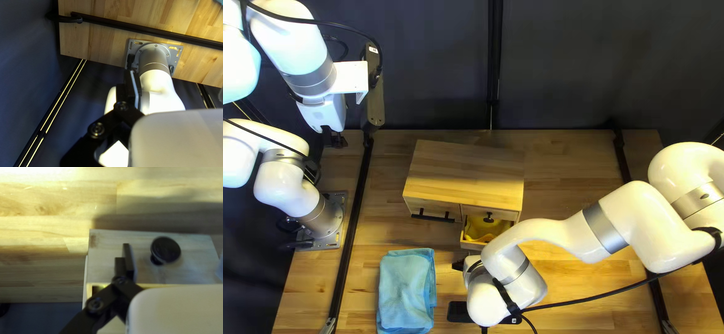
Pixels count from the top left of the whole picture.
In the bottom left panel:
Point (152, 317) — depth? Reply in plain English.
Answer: 2.6 inches or so.
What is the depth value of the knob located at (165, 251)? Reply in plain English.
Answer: Roughly 6.5 inches from the viewpoint.
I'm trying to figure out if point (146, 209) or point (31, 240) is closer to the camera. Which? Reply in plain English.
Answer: Closer: point (146, 209)
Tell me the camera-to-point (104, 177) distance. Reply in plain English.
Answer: Close to 5.8 inches.
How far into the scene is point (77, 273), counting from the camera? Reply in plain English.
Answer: It's 13.8 inches away.
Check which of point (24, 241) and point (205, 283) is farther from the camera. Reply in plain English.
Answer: Point (24, 241) lies farther out.
